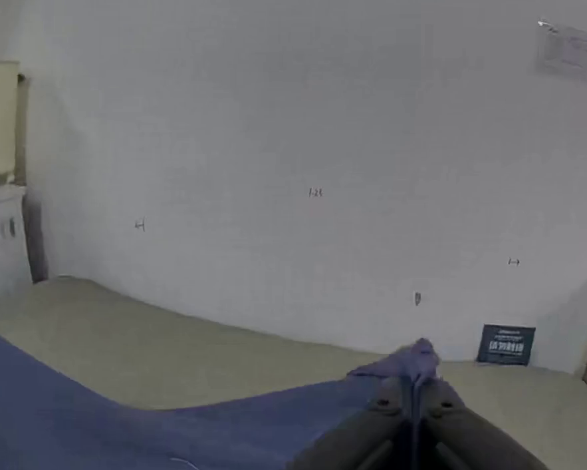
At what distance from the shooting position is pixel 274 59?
3.358 ft

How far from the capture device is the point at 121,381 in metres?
0.917

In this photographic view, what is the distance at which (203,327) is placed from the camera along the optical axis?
123.1 centimetres

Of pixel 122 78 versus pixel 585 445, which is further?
pixel 122 78

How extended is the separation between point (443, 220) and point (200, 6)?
99.5 centimetres

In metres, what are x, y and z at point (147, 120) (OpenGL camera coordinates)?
(-0.505, 0.360, -1.201)

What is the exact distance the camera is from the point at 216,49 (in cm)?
106.8

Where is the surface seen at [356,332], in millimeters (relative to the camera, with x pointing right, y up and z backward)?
(189, -309, -1167)

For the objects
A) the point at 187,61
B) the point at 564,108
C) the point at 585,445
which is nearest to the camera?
the point at 585,445

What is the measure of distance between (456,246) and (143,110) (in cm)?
109.4

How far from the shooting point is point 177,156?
3.924ft

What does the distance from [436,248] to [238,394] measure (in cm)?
67.6

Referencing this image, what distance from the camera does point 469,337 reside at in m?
1.069

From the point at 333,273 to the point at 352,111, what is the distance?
1.561 feet

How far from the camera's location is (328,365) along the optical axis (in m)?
1.070

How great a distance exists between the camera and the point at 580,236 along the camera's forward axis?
0.886m

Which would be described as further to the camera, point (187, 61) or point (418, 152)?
point (187, 61)

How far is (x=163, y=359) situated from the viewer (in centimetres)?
103.8

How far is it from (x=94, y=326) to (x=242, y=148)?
29.23 inches

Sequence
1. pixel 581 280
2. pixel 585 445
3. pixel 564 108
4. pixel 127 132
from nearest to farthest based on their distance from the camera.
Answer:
pixel 585 445 < pixel 564 108 < pixel 581 280 < pixel 127 132

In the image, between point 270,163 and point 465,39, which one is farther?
point 270,163

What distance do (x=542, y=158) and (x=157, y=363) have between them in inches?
48.24

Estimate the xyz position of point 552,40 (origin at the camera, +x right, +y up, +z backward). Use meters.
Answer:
(0.676, 0.550, -0.774)
